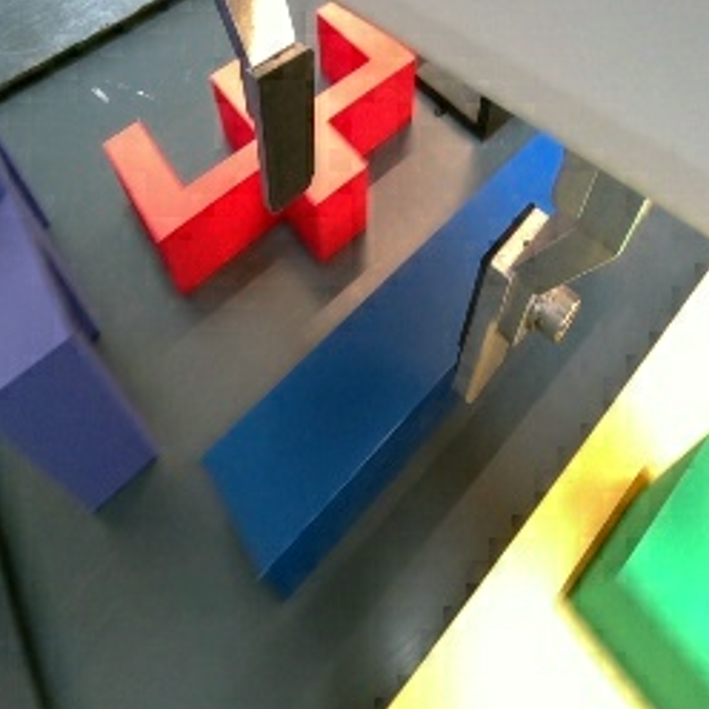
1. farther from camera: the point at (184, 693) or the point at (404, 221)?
The point at (404, 221)
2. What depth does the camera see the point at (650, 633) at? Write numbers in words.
Nine centimetres
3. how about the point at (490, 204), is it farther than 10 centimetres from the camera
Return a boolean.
True
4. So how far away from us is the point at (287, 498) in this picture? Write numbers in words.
Fourteen centimetres
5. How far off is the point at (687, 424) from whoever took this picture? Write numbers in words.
Thirteen centimetres
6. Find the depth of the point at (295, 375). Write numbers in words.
Sixteen centimetres
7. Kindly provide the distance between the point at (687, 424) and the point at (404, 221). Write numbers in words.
Fourteen centimetres
